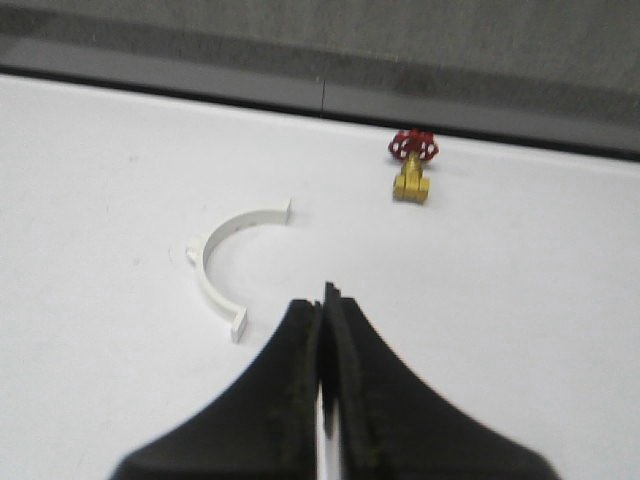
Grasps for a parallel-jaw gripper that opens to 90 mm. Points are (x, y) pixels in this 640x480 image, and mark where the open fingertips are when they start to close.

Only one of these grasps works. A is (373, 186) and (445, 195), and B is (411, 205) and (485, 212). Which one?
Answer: A

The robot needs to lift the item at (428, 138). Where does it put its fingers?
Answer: [[388, 174], [437, 187]]

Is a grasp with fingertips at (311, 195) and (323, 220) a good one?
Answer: No

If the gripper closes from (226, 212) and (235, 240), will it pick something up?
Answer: Yes

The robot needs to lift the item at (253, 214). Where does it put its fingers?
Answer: [[170, 247], [227, 252]]

